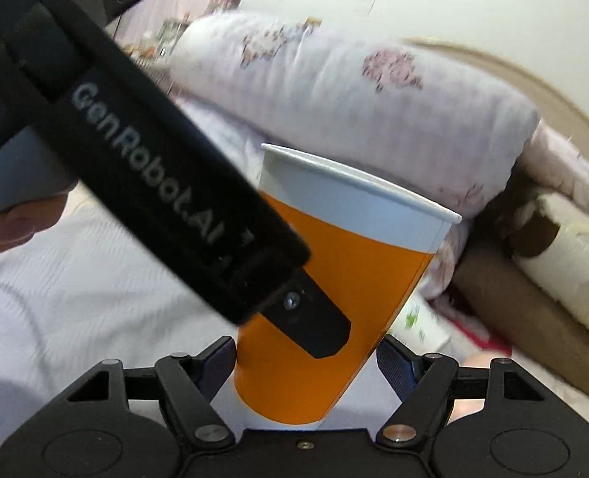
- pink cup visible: Nope.
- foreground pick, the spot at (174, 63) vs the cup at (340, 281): The cup at (340, 281).
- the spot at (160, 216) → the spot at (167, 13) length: 217.7 centimetres.
